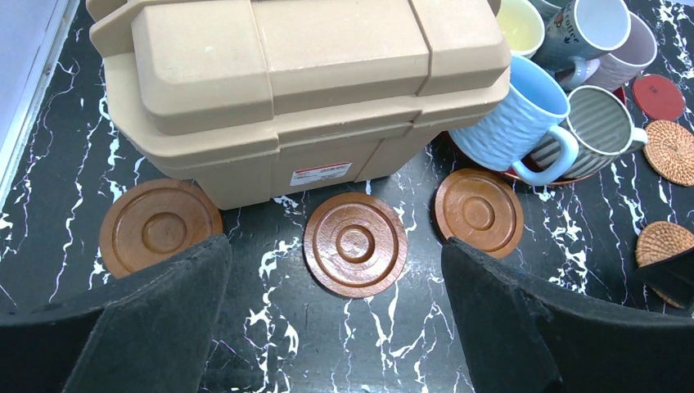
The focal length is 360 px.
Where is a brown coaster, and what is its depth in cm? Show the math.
Pixel: (355, 239)
Opposite edges: (355, 192), (355, 297)
Apparent size = 297 - 192 = 105 px
Physical size ≈ 10.9 cm
Depth = focal length · physical size / apparent size = 360 · 10.9 / 105 = 37.4 cm
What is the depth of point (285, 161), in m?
0.267
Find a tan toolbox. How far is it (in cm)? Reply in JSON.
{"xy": [281, 97], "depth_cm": 18.0}
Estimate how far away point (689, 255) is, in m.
0.357
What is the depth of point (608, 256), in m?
0.425
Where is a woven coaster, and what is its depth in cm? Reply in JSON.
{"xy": [669, 151], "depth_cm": 48.7}
